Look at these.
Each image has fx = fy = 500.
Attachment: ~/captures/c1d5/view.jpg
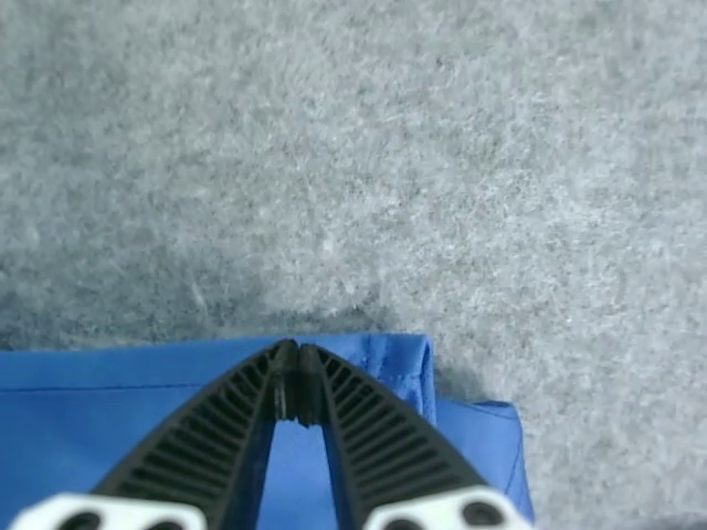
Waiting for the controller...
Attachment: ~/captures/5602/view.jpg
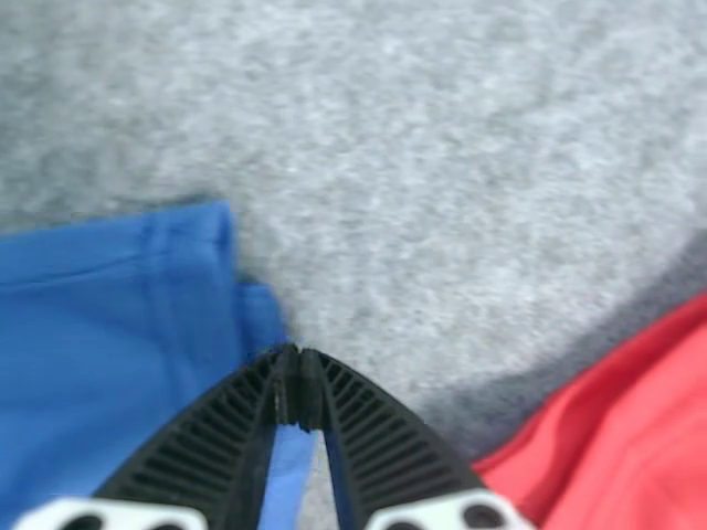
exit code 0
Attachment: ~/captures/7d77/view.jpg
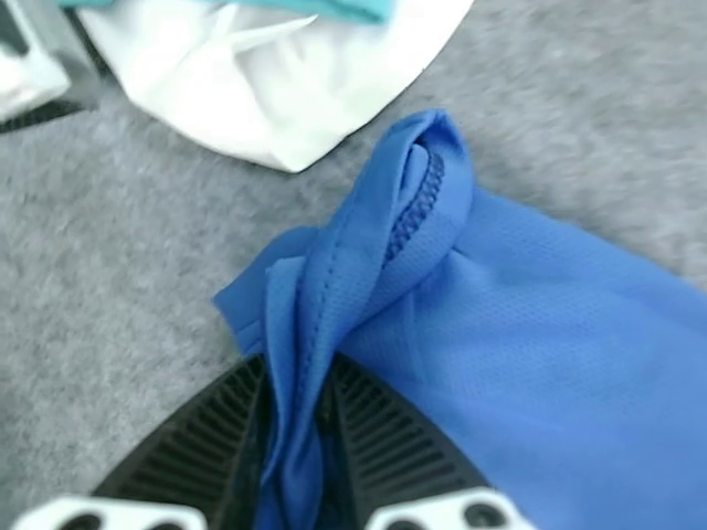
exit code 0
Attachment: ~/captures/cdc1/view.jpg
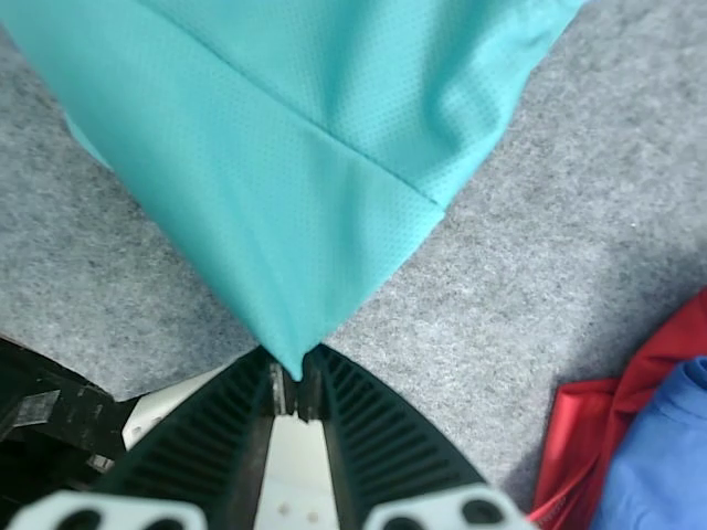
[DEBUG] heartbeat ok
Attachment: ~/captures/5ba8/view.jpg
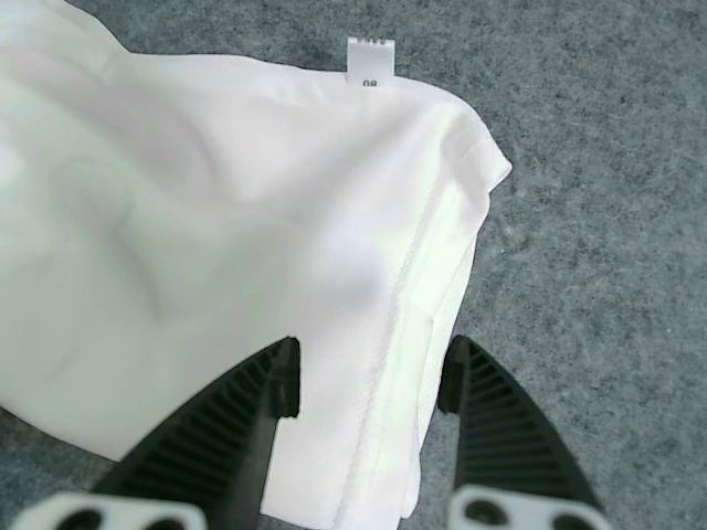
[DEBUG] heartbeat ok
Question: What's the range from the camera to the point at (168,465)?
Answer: ~0.084 meters

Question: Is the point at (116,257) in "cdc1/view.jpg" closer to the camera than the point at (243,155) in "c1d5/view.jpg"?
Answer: no

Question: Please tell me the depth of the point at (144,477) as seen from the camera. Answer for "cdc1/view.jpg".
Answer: ~0.081 meters

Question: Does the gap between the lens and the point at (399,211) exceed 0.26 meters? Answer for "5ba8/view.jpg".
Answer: no

